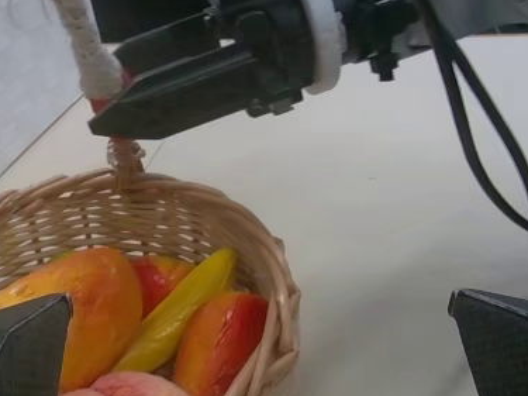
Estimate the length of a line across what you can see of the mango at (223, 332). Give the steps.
Real size ≈ 5.1 cm
Edge pixels: (185, 389), (250, 293)
Apparent size = √((250 - 185)² + (389 - 293)²) = 116 px
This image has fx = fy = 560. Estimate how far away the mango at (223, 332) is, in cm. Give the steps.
Depth = focal length · real size / apparent size = 560 · 5.1 / 116 = 24.6 cm
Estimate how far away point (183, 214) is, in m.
0.300
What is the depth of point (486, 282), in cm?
33.7
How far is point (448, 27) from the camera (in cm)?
23.7
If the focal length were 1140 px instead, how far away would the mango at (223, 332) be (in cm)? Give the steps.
Depth = focal length · real size / apparent size = 1140 · 5.1 / 116 = 50.1 cm
